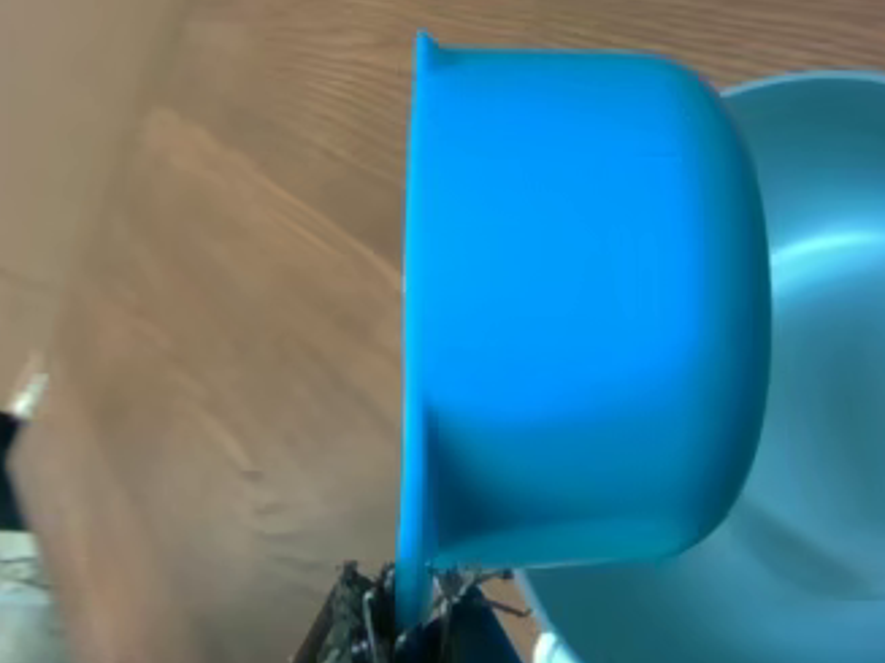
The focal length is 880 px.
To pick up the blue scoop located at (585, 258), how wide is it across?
That'd be about 4.1 cm.

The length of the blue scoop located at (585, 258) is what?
My estimate is 6.2 cm.

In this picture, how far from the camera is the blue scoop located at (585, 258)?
Depth: 9.5 cm.

